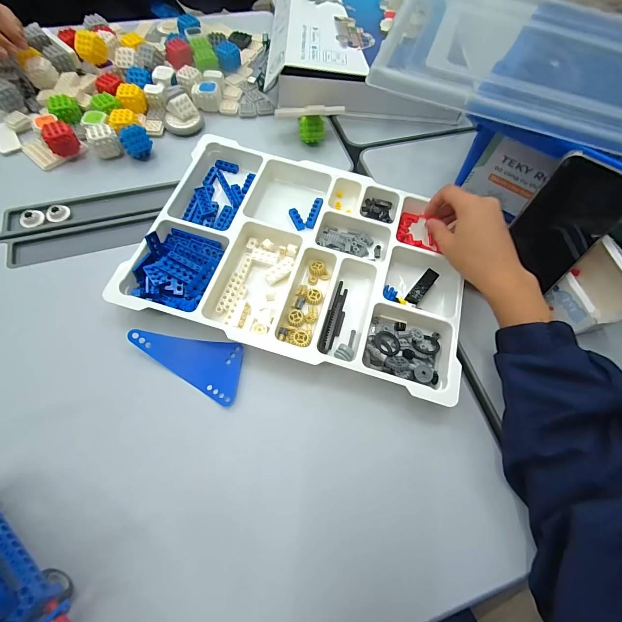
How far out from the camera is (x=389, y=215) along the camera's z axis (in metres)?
0.444

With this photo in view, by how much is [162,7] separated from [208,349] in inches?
37.79

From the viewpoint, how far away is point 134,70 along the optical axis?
507mm

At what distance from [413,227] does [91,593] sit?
0.504m

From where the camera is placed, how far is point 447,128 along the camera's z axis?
20.51 inches

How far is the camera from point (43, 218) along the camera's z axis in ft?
1.376

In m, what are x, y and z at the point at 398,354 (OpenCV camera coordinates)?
(0.097, 0.049, 0.368)

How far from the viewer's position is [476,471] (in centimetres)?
32.5

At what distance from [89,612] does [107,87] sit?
2.063ft

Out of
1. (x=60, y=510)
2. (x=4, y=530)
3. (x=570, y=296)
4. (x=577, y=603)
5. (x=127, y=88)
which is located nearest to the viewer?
(x=577, y=603)

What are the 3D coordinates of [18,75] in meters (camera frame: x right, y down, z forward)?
(-0.427, -0.343, 0.485)

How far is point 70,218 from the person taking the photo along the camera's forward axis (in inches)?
16.91

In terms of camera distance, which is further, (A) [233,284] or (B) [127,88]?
(B) [127,88]

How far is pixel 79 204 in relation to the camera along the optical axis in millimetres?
436

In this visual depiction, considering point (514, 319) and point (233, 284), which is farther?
point (233, 284)

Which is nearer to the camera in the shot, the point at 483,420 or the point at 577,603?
the point at 577,603

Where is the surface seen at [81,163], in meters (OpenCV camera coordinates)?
(-0.323, -0.207, 0.468)

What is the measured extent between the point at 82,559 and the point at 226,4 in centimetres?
130.8

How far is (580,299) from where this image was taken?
367 mm

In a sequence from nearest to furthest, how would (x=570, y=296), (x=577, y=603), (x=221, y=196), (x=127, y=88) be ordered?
(x=577, y=603)
(x=570, y=296)
(x=221, y=196)
(x=127, y=88)

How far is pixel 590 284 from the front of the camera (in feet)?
1.304

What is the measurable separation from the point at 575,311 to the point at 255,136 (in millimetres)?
484

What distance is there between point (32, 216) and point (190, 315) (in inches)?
10.32
